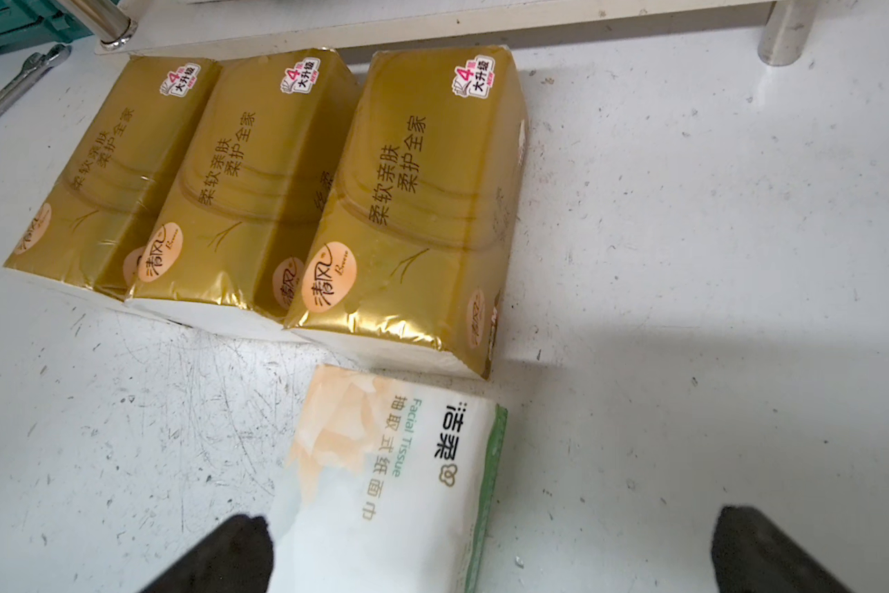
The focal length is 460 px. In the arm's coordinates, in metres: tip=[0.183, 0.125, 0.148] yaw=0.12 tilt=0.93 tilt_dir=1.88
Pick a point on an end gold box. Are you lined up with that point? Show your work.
End gold box: at (399, 296)
Where the gripper would land if lowered straight down: (556, 527)
Gap right in the picture ≈ -0.056 m
Gap up in the picture ≈ 0.085 m
Picture right, in the arm's axes = (cos(yaw), sin(yaw)) = (cos(0.12), sin(0.12)) = (0.993, 0.120)
Picture up, in the arm's axes = (-sin(yaw), cos(yaw)) = (-0.120, 0.993)
Move = gap right · picture right + gap up · picture up = -0.056 · (0.993, 0.120) + 0.085 · (-0.120, 0.993) = (-0.066, 0.078) m
Target = tip + move = (0.183, 0.125) + (-0.066, 0.078) = (0.117, 0.203) m
Length of the move = √((-0.066)² + 0.078²) = 0.102 m
Lined up (within 0.02 m)? 0.102 ≥ 0.02, so no
